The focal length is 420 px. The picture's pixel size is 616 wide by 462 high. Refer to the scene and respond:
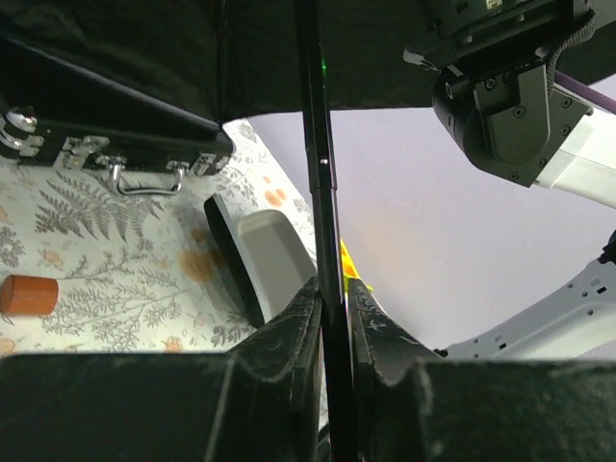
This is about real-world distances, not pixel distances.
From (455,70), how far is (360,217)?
23.69 inches

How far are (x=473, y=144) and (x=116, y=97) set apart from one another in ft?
1.380

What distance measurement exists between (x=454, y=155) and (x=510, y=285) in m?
0.252

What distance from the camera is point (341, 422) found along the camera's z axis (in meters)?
0.102

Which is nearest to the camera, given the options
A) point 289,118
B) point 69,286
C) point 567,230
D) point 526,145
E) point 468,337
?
point 526,145

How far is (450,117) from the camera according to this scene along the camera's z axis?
0.241 metres

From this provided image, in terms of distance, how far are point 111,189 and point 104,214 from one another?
0.044m

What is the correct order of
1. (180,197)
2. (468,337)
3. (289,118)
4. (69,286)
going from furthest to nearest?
1. (289,118)
2. (468,337)
3. (180,197)
4. (69,286)

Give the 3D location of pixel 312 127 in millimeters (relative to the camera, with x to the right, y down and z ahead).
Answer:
(1, -29, 119)

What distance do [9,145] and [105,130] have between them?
3.28 inches

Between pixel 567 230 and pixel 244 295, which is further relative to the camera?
pixel 567 230

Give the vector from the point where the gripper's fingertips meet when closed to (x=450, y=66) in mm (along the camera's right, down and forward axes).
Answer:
(70, -113, 78)

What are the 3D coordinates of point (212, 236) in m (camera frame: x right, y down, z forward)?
(-0.126, 0.007, 0.561)

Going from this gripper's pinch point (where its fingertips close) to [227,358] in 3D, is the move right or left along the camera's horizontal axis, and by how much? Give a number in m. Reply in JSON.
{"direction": "left", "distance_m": 0.017}

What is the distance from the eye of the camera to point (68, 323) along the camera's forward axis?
35.2cm

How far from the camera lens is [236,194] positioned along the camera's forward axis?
67.4cm

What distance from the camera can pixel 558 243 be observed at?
0.658 meters

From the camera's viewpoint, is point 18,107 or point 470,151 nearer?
point 470,151

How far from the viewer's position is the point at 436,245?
29.80 inches

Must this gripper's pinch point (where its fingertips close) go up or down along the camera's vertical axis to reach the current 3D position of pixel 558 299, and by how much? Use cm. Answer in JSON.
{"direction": "down", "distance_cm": 4.6}

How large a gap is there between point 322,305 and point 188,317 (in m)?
0.360

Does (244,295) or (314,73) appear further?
(244,295)

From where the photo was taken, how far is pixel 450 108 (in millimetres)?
239

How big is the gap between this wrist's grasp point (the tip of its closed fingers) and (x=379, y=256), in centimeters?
67.5

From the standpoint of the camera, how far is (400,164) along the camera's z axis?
781mm

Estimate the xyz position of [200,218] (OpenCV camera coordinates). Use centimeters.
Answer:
(-14.3, -1.7, 56.9)

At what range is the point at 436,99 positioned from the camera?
0.259m
